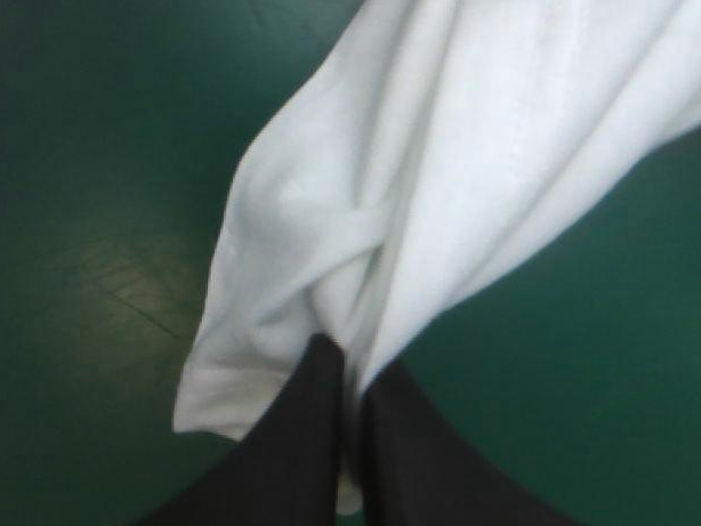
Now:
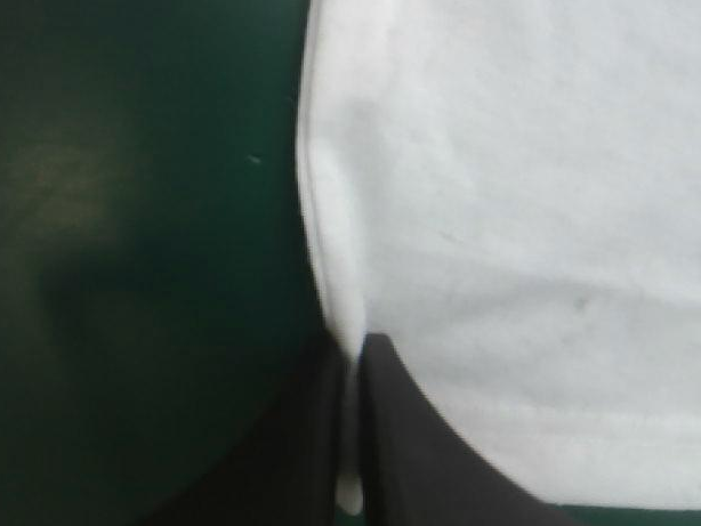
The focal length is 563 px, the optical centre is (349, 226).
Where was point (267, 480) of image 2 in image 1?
on the gripper
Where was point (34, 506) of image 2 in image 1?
out of view
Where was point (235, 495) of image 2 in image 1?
on the gripper
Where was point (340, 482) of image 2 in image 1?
on the gripper
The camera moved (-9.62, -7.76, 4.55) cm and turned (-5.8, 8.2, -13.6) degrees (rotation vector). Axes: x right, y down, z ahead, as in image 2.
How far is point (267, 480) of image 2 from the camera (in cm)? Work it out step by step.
In image 1: it moves with the camera, so can't triangulate
Estimated depth ≈ 6.7 cm
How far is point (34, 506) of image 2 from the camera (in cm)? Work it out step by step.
In image 1: out of view, so can't triangulate
Estimated depth ≈ 12.0 cm
